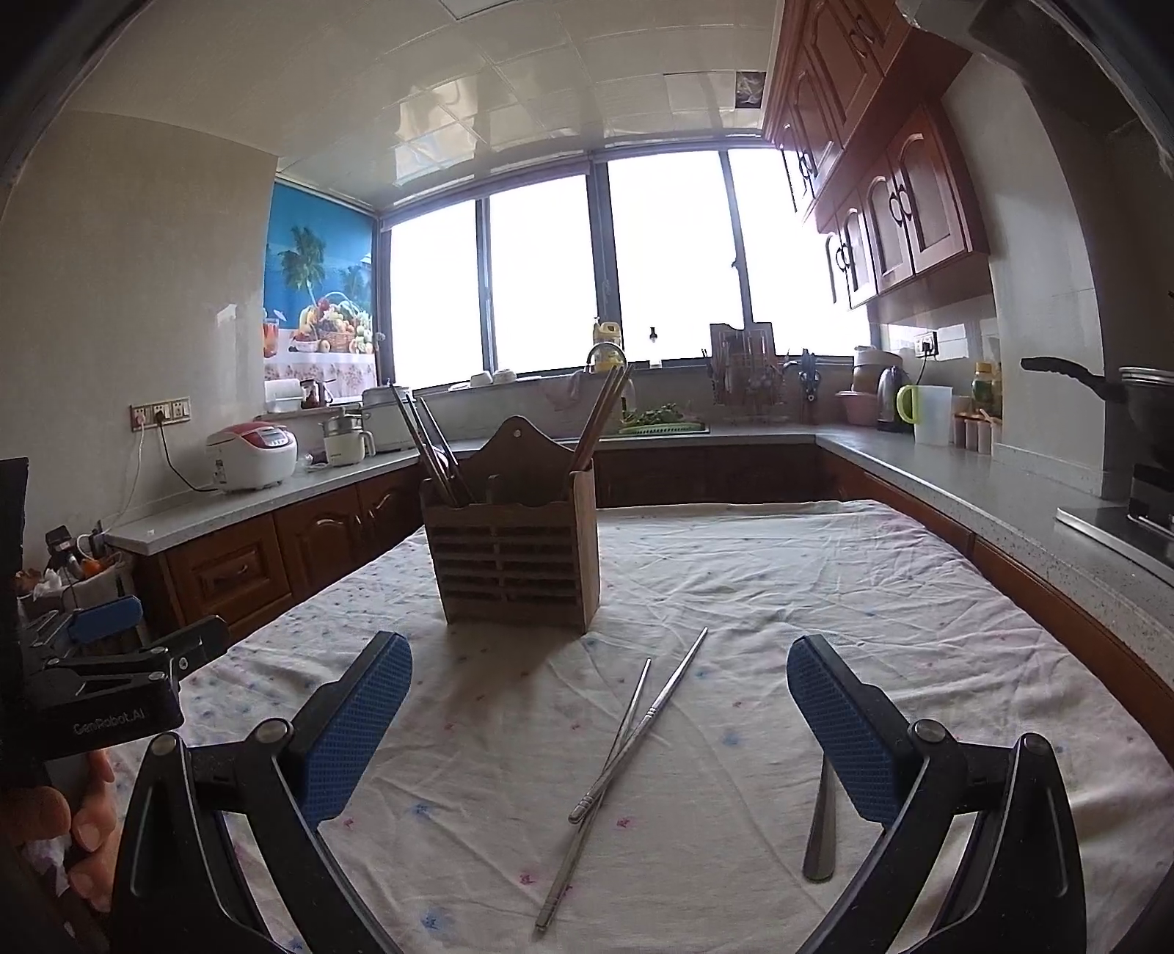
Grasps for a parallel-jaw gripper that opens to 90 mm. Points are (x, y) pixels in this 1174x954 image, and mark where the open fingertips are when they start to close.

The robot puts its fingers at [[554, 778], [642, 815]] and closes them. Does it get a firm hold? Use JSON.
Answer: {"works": true}

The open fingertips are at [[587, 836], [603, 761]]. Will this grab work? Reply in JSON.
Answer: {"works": false, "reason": "slips"}

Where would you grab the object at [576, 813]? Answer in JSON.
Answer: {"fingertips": [[581, 773], [633, 787]]}

